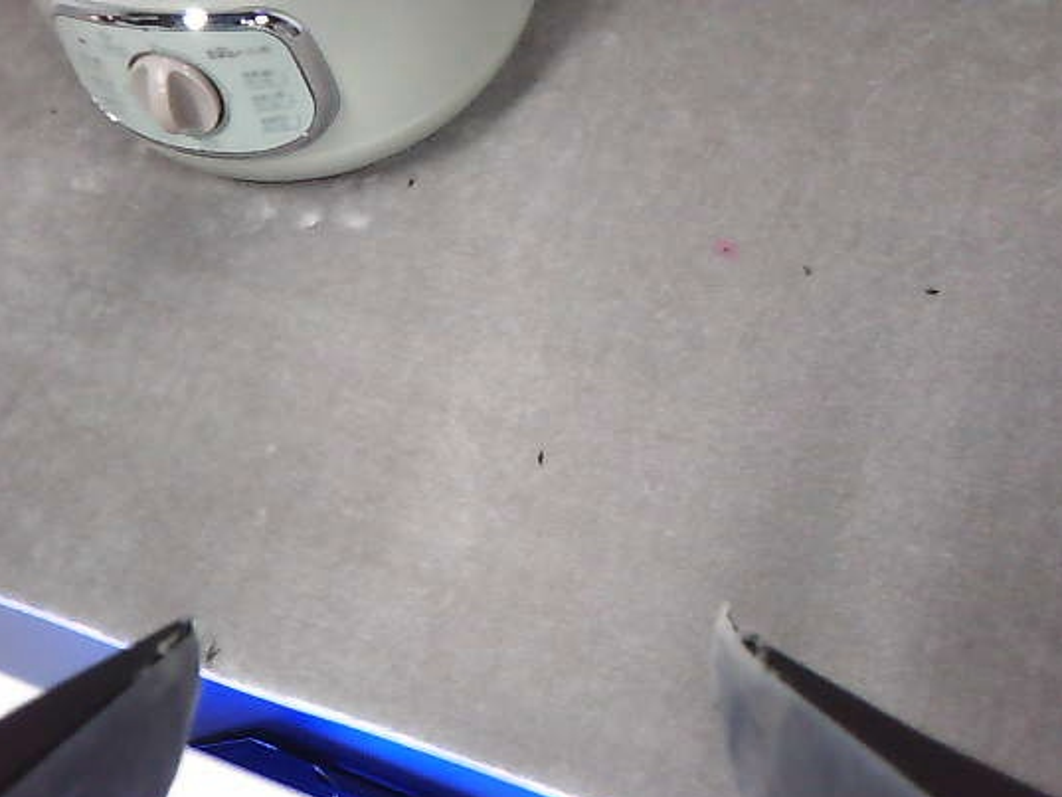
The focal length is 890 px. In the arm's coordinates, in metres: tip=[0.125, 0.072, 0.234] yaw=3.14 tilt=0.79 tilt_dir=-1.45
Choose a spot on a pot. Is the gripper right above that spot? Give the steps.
Pot: at (317, 89)
Spot straight below the gripper: (537, 778)
Error right in the picture: about -0.081 m
Error up in the picture: about 0.262 m
Picture right, in the arm's axes = (cos(yaw), sin(yaw)) = (cos(3.14), sin(3.14)) = (-1.000, 0.002)
Picture up, in the arm's axes = (-sin(yaw), cos(yaw)) = (-0.002, -1.000)
Move = error right * picture right + error up * picture up = -0.081 * (-1.000, 0.002) + 0.262 * (-0.002, -1.000) = (0.080, -0.262) m
Target = tip + move = (0.125, 0.072) + (0.080, -0.262) = (0.205, -0.190) m
Length of the move = sqrt(0.080^2 + (-0.262)^2) = 0.274 m
Lined up (within 0.02 m)? 0.274 >= 0.02, so no
